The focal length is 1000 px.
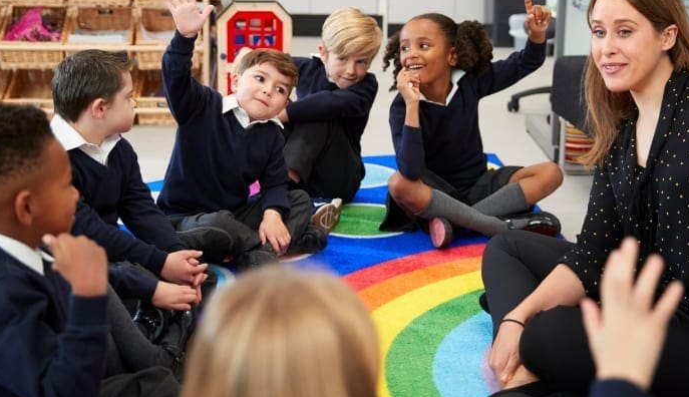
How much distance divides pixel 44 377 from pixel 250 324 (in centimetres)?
56

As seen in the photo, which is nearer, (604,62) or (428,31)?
(604,62)

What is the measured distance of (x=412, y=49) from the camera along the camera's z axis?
9.74 feet

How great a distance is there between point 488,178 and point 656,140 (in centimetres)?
122

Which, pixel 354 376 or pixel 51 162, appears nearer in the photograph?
pixel 354 376

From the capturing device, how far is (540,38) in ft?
9.94

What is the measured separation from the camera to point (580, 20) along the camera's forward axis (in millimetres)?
4127

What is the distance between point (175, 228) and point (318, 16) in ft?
16.4

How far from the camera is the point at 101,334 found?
131 cm

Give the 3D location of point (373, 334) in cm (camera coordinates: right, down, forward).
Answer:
(3, 12, 91)

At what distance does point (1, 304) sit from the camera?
1.32 metres

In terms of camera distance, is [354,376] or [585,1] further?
[585,1]

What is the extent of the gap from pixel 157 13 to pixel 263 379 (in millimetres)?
4004

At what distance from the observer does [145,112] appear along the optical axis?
14.7ft

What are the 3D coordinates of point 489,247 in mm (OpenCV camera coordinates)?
(340, 114, 2341)

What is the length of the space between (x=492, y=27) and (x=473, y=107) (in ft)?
13.8

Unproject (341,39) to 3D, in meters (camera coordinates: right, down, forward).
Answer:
(-0.01, -0.50, 3.13)

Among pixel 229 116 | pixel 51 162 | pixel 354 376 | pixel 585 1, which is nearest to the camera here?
pixel 354 376

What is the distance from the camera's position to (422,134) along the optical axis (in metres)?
2.98

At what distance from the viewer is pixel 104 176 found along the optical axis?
2.29m

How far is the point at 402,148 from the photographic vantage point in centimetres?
286

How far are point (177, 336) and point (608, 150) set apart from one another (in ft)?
3.19

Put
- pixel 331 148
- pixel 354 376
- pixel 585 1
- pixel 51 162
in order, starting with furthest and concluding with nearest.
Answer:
pixel 585 1
pixel 331 148
pixel 51 162
pixel 354 376
